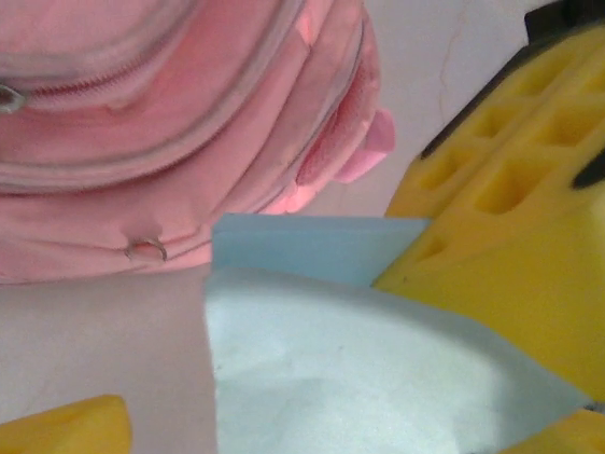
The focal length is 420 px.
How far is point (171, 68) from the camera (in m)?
0.146
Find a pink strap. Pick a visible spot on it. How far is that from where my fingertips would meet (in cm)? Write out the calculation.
Where the fingertips would meet: at (308, 415), depth: about 9.4 cm
Pink strap: at (380, 139), depth: about 28.4 cm
Ahead = object depth - fingertip depth = 28.4 - 9.4 = 19.0 cm
Right of the fingertips: about 5.2 cm
Down from the fingertips: about -11.4 cm
Total distance = sqrt(ahead^2 + right^2 + down^2) = sqrt(19.0^2 + 5.2^2 + (-11.4)^2) = 22.8 cm
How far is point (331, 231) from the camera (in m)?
0.066
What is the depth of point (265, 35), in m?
0.167
